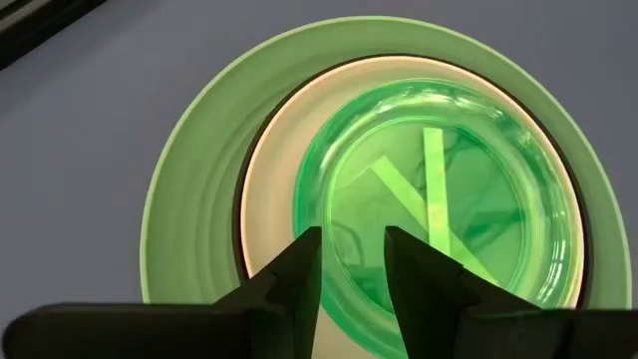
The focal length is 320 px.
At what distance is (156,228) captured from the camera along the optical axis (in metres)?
0.165

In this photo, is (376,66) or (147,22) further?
(147,22)

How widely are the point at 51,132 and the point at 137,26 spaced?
0.299 ft

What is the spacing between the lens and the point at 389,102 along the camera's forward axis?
0.193m

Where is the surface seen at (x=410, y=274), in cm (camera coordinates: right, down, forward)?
(2.2, 2.3, 8.1)

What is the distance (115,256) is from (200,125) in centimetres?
9.4

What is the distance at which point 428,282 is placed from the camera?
2.79 inches

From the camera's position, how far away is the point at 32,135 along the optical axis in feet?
0.659

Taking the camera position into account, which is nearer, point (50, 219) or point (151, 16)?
point (50, 219)

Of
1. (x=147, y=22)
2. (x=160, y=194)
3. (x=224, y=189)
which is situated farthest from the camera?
(x=147, y=22)

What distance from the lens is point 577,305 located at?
0.588 feet

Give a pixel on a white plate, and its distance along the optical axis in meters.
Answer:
(273, 170), 0.175 meters

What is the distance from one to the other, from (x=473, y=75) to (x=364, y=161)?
0.286 feet

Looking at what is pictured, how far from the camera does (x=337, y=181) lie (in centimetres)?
18.4

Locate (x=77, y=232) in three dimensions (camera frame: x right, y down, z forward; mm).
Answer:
(-146, 30, 191)

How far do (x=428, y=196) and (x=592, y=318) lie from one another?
0.534 feet

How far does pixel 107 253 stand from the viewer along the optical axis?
190 millimetres

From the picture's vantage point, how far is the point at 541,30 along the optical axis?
0.264 metres
